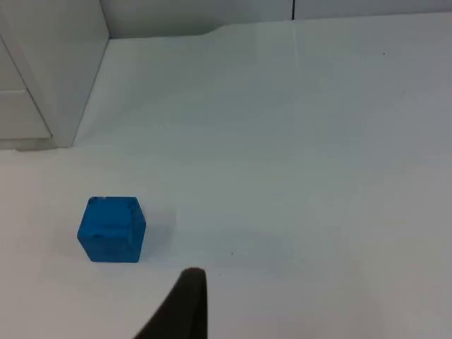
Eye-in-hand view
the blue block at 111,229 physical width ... 7.2 centimeters
